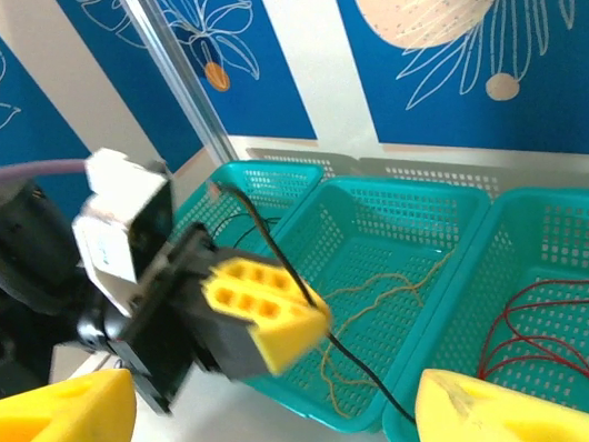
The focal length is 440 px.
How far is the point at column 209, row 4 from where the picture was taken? 0.704 m
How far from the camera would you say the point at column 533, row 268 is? 0.566 m
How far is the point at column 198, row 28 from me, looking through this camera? 0.759 m
